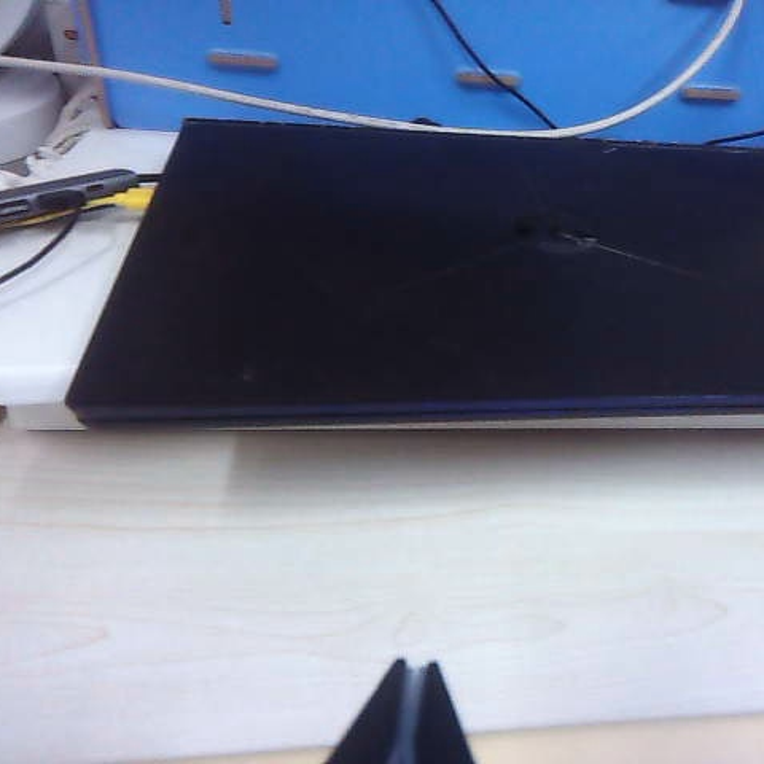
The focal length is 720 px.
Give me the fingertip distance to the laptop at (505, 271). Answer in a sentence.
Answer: The gap between the jaw tips and the laptop at (505, 271) is about 21.5 cm.
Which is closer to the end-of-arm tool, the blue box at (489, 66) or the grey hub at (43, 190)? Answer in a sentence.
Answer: Between the blue box at (489, 66) and the grey hub at (43, 190), my fingertips are closest to the grey hub.
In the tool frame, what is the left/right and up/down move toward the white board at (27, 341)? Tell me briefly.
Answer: Move the gripper 16.3 cm left and 3.8 cm down.
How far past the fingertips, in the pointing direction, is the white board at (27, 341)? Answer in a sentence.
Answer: Ignoring sideways offset, the white board at (27, 341) is ahead of the fingertips along the approach axis by 17.8 cm.
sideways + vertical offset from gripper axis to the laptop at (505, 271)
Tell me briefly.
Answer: Move the gripper 1.5 cm right and 2.3 cm down.
